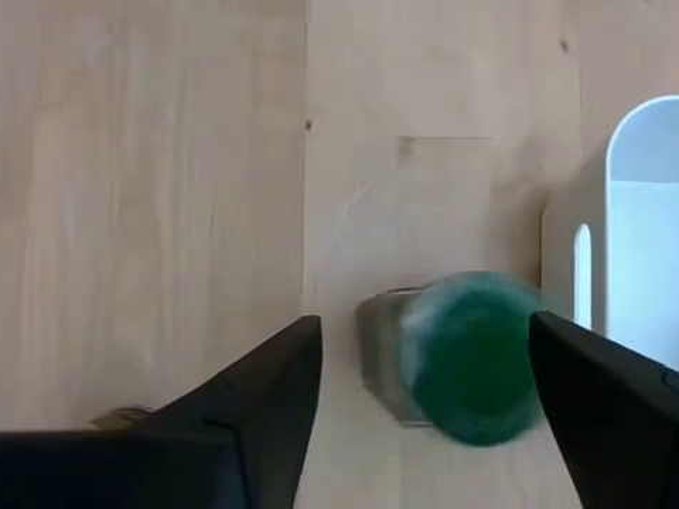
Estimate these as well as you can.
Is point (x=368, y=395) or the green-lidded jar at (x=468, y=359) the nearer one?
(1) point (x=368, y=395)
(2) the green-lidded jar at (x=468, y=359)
(2) the green-lidded jar at (x=468, y=359)

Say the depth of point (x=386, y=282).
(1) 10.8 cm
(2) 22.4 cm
(2) 22.4 cm

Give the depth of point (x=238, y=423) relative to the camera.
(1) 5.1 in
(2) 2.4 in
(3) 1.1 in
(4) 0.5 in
(2) 2.4 in

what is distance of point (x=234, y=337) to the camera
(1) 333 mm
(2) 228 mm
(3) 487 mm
(2) 228 mm

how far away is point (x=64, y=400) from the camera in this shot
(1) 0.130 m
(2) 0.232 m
(2) 0.232 m

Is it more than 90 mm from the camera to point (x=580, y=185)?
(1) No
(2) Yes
(2) Yes

